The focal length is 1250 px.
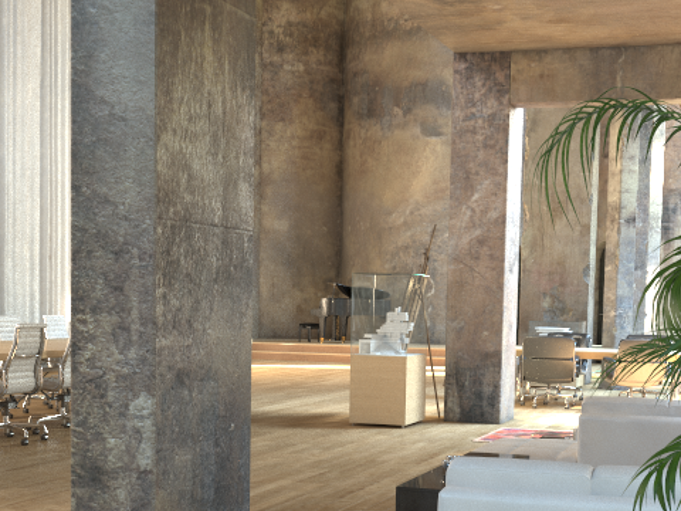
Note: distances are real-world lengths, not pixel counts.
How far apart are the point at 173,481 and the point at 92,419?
1.59 ft

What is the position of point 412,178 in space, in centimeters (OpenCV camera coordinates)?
(156, -164, 2741)

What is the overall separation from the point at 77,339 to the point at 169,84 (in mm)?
1260

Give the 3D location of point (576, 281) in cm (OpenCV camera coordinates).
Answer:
(373, 42, 1968)

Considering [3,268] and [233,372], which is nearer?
[233,372]

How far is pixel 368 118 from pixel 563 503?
24380 mm

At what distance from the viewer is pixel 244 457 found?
6711 millimetres

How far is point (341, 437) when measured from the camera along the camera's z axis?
1143cm

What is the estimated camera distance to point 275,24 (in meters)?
29.0

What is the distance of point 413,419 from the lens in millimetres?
12649

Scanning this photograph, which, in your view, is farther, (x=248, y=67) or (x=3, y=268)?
(x=3, y=268)

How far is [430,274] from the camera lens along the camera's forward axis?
27176 mm

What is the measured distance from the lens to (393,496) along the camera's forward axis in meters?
8.05

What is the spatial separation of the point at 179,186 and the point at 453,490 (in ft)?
7.68

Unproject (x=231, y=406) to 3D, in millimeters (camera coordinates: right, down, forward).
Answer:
(-573, 798, 6556)

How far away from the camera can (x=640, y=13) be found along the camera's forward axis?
11297mm

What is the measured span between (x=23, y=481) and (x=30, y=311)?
11.7 m

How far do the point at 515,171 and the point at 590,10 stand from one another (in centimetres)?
255

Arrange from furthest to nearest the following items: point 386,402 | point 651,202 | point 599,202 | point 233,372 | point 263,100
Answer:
point 263,100 > point 599,202 > point 651,202 > point 386,402 > point 233,372

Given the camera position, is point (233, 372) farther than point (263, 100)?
No

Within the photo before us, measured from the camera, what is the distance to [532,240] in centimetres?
1995

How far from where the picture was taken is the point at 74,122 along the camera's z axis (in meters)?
5.93

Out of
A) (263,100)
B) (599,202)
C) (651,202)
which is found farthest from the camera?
(263,100)
